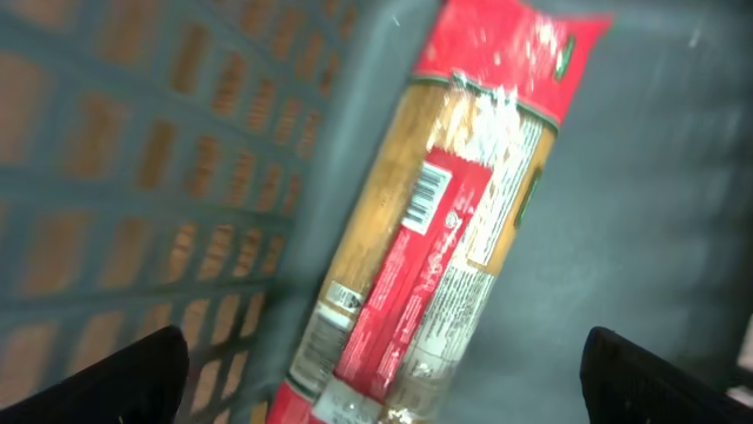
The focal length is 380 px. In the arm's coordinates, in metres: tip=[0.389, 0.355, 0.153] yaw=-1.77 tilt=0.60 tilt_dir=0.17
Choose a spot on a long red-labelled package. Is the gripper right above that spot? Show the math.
Long red-labelled package: at (500, 47)
Where the gripper would land: (421, 301)
Gap right in the image ≈ 0.040 m
Gap up in the image ≈ 0.122 m
Image right, in the arm's axes = (cos(yaw), sin(yaw)) = (cos(-1.77), sin(-1.77)) = (-0.198, -0.980)
Image up, in the arm's axes = (-sin(yaw), cos(yaw)) = (0.980, -0.198)
Move = gap right * image right + gap up * image up = 0.040 * (-0.198, -0.980) + 0.122 * (0.980, -0.198) = (0.112, -0.063) m
Goal = tip + move = (0.389, 0.355) + (0.112, -0.063) = (0.501, 0.292) m
Distance to move = sqrt(0.112^2 + (-0.063)^2) = 0.129 m
Lined up (within 0.02 m)? 0.129 >= 0.02, so no
